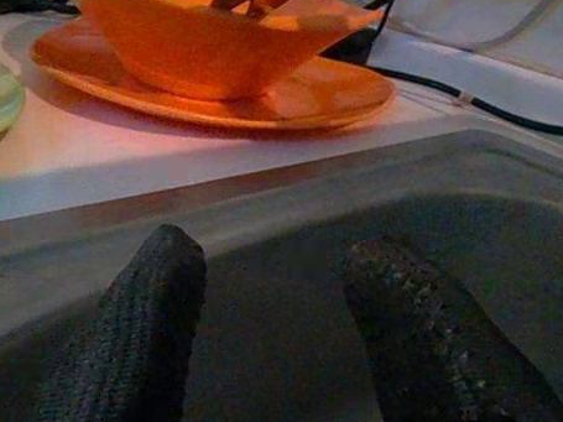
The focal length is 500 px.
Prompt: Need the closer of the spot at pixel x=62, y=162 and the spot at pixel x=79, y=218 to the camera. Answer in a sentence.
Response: The spot at pixel x=79, y=218 is closest.

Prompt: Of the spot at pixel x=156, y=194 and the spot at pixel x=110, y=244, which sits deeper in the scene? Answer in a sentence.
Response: It's the spot at pixel x=156, y=194.

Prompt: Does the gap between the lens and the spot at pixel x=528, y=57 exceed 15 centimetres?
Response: yes

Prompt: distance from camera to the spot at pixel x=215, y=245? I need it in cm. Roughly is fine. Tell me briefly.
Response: Close to 17 centimetres.

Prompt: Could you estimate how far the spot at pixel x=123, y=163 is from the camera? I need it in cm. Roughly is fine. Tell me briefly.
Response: Roughly 20 centimetres from the viewpoint.

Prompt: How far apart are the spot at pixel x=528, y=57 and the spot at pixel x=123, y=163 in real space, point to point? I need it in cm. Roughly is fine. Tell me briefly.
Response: roughly 31 centimetres

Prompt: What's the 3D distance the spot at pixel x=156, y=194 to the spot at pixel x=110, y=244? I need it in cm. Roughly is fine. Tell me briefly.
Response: 4 centimetres or so.

